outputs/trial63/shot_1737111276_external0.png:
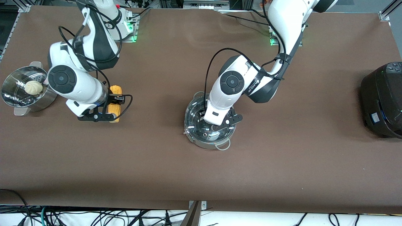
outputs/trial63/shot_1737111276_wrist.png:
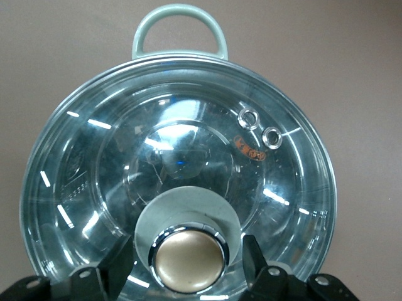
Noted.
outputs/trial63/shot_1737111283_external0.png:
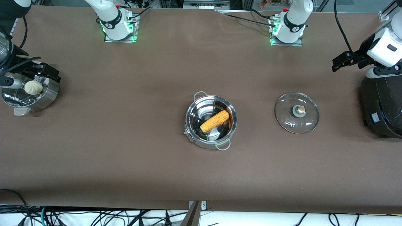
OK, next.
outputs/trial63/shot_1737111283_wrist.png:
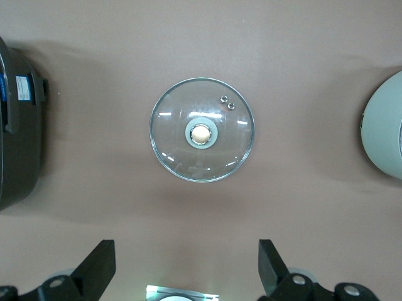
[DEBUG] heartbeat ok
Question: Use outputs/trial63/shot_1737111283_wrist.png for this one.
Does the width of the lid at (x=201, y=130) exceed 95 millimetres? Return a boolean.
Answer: true

